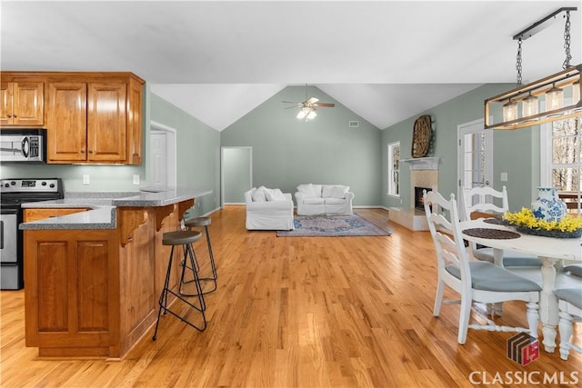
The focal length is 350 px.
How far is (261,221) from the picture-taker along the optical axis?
691 centimetres

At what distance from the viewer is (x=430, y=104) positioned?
297 inches

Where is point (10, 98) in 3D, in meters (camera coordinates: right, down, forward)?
(-3.12, -1.06, 3.89)

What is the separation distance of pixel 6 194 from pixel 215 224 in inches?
167

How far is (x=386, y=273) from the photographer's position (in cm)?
402

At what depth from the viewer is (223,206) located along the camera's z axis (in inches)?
444

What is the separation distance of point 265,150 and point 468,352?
963cm

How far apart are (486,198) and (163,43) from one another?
5.19m

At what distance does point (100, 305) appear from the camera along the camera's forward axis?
7.21ft

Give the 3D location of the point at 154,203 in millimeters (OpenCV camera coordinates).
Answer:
(-829, 55, 2119)

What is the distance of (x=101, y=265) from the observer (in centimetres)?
220

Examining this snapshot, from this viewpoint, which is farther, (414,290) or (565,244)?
(414,290)

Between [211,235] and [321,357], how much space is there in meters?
4.59

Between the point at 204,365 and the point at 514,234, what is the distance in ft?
7.11

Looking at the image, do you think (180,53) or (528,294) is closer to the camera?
(528,294)

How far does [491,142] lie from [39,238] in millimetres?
5877

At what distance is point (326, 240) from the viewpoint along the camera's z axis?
604cm

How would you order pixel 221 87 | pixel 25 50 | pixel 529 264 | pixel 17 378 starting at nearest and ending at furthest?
pixel 17 378
pixel 529 264
pixel 25 50
pixel 221 87

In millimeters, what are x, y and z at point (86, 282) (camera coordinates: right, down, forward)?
(-1279, 553, 2191)

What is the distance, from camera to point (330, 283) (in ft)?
12.1

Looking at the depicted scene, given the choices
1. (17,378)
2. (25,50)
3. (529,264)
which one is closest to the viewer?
(17,378)

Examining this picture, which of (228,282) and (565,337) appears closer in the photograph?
(565,337)

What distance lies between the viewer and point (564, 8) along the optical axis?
2.63m
